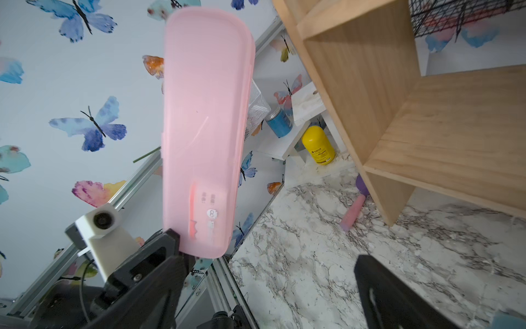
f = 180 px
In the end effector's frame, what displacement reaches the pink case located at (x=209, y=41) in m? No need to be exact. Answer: left 0.05 m, up 0.10 m and forward 0.10 m
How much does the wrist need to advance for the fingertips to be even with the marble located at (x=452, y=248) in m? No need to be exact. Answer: 0.18 m
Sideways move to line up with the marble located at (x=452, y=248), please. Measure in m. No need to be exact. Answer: right 0.34 m
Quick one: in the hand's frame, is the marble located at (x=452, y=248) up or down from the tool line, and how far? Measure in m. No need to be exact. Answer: down 0.19 m
